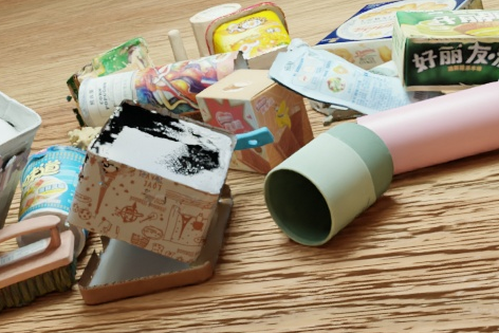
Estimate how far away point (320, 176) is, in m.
0.876
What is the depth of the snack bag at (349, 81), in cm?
105.3
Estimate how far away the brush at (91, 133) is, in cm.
106.6
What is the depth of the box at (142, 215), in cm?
95.8
